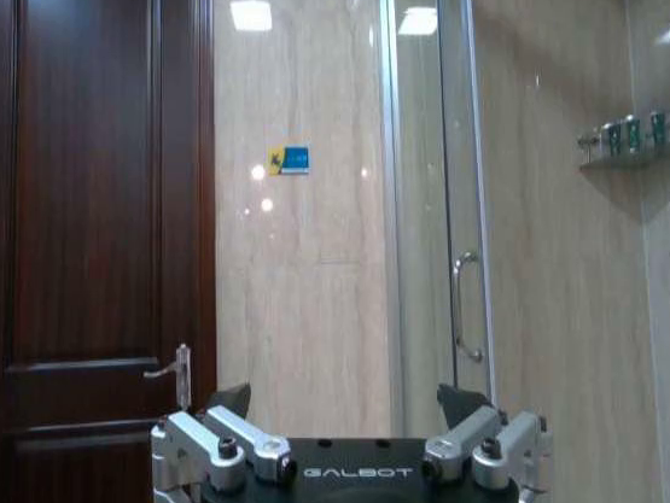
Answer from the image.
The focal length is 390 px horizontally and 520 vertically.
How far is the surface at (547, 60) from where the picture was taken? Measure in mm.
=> 1359
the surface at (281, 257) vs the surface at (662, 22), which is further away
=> surface at (662, 22)
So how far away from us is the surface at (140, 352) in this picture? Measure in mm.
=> 1154
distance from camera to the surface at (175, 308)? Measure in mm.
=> 1182
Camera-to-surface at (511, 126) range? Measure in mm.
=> 1305
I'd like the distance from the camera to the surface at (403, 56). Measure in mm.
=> 1200
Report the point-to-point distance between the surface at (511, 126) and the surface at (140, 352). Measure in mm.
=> 1299
